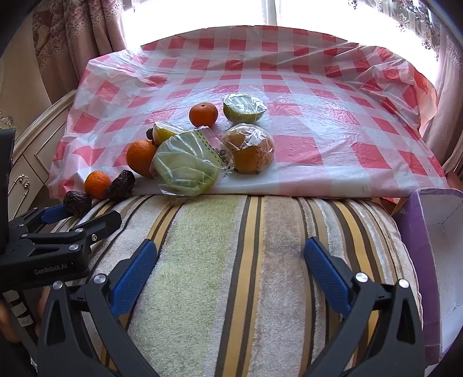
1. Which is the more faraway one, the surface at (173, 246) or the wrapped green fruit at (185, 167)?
the wrapped green fruit at (185, 167)
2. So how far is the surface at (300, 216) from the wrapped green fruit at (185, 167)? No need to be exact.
10 cm
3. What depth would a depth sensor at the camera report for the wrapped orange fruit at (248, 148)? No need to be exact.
17 cm
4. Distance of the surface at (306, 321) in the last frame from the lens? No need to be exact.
7 cm
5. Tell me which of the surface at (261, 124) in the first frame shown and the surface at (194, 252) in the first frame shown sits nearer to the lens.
the surface at (194, 252) in the first frame shown
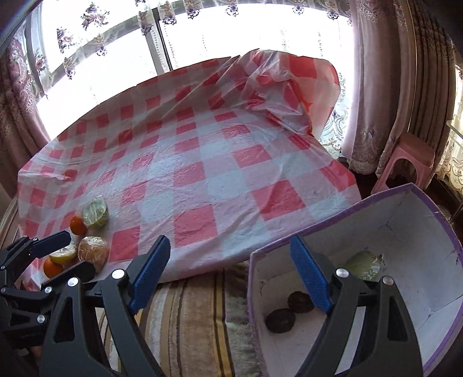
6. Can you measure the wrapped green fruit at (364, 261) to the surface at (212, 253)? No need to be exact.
23 cm
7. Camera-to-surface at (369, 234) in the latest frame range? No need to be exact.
25 cm
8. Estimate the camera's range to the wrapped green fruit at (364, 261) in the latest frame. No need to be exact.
20 cm
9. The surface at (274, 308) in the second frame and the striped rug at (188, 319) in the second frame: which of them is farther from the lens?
the surface at (274, 308) in the second frame
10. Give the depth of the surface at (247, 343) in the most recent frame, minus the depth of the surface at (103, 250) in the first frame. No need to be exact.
2 cm
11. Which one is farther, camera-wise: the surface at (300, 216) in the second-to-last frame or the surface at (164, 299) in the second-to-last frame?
the surface at (300, 216) in the second-to-last frame
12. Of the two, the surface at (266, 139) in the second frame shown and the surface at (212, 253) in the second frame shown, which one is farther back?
the surface at (266, 139) in the second frame shown
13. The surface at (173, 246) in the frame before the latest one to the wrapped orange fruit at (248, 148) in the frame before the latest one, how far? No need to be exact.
11 cm
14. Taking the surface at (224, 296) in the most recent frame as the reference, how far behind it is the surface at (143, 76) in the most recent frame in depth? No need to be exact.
43 cm
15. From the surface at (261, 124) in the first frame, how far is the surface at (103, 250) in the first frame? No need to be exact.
24 cm
